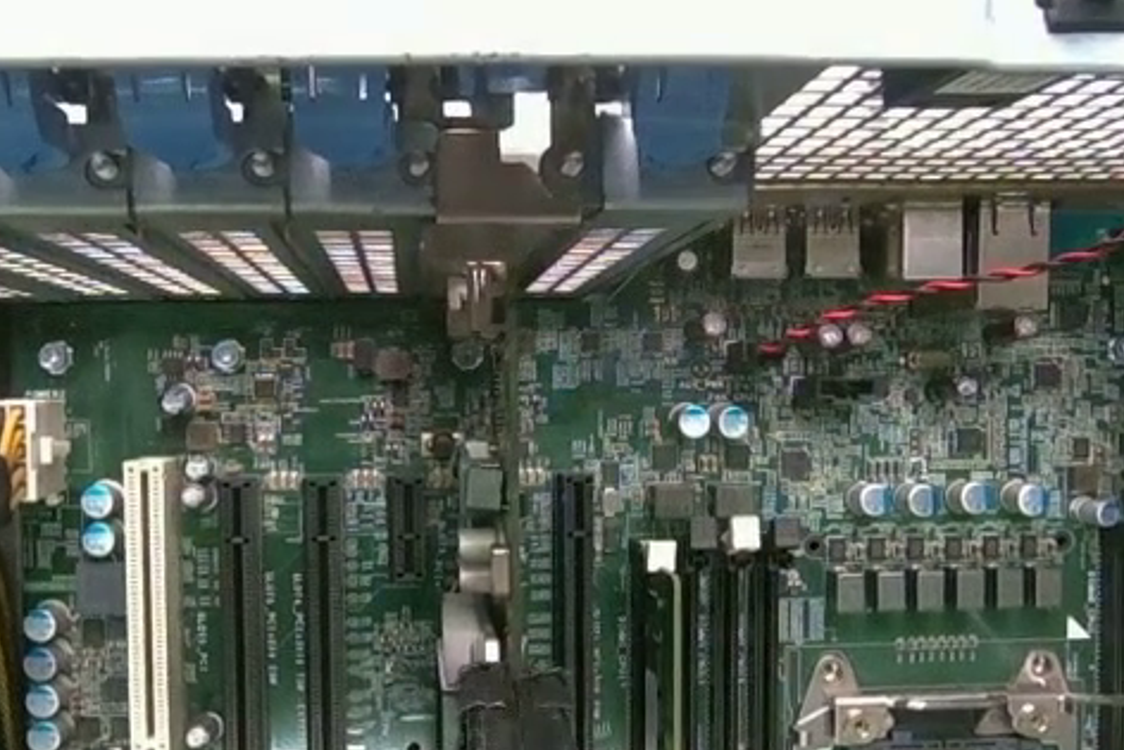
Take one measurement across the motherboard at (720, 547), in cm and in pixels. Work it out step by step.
Actual size: about 27.6 cm
Edges: (23, 526), (1103, 560)
Size in the image = sqrt((1103 - 23)^2 + (560 - 526)^2) = 1081 px
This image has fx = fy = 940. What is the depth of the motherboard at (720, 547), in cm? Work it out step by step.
Depth = focal length * actual size / size in the image = 940 * 27.6 / 1081 = 24.0 cm
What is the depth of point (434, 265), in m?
0.169
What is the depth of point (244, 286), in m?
0.204
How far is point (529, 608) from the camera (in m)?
0.233
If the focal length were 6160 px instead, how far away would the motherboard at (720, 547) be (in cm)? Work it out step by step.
Depth = focal length * actual size / size in the image = 6160 * 27.6 / 1081 = 157.3 cm
